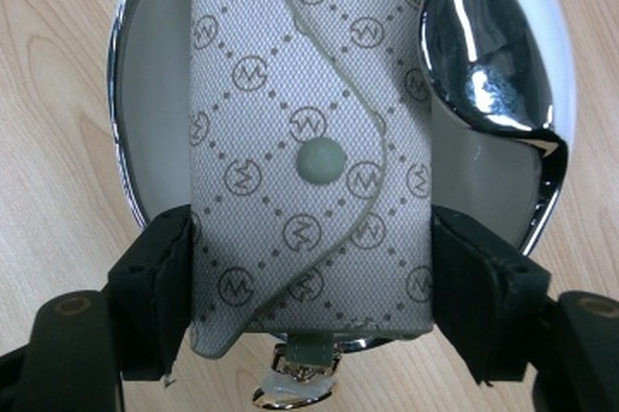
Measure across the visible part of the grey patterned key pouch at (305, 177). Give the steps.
Actual span ≈ 5.2 cm
Edges: (193, 178), (429, 176)
Apparent span = √((429 − 193)² + (178 − 176)²) = 236 px
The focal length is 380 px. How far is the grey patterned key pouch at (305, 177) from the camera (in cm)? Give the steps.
Depth = focal length × actual span / apparent span = 380 × 5.2 / 236 = 8.4 cm
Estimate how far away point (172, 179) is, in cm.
12.8
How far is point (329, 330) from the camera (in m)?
0.084
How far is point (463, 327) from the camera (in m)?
0.077
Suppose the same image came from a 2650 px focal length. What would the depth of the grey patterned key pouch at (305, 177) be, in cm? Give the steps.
Depth = focal length × actual span / apparent span = 2650 × 5.2 / 236 = 58.4 cm
